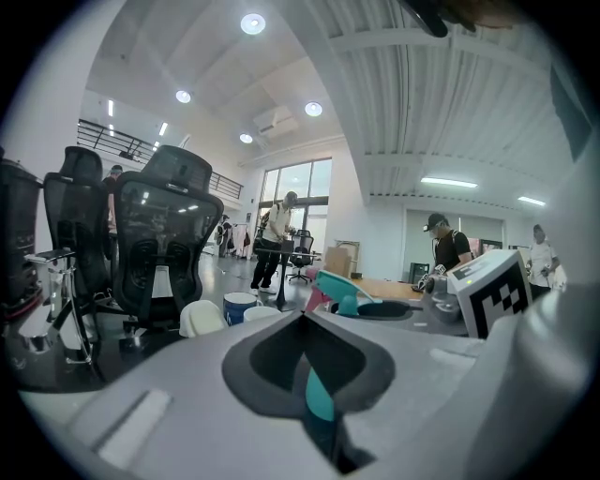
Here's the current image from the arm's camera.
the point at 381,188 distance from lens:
330 centimetres
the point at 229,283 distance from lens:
235 centimetres
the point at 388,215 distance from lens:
363 centimetres
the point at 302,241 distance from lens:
333 centimetres
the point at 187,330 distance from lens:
20 centimetres
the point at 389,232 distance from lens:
359 centimetres
